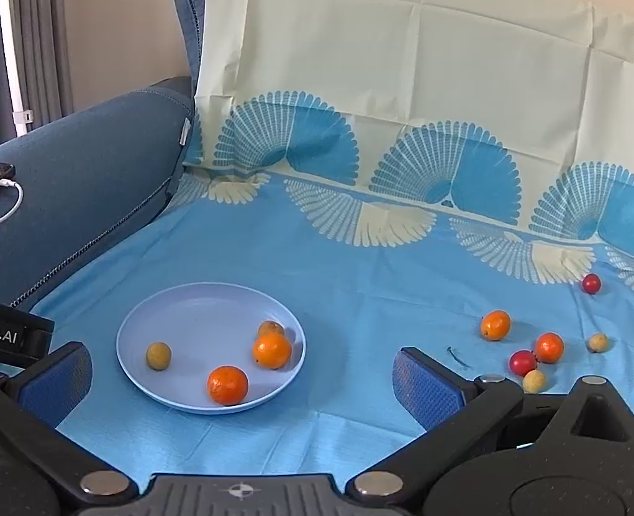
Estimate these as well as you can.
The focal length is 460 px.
Q: Locate the plate and estimate the distance from the camera (metres). If it isn't there, say "missing".
A: 149,320, 0.498 meters
Q: Who's farther from the camera here, the point at 408,247 or the point at 63,55? Answer in a sentence.
A: Of the point at 408,247 and the point at 63,55, the one sitting further away is the point at 63,55.
Q: Find a yellow-brown fruit and give the pixel. If it isn't there, say "missing".
A: 270,327
Q: how far the point at 306,449 from the point at 12,29
Answer in a sentence.
A: Measured in 3D, the distance from the point at 306,449 to the point at 12,29 is 0.946 meters.
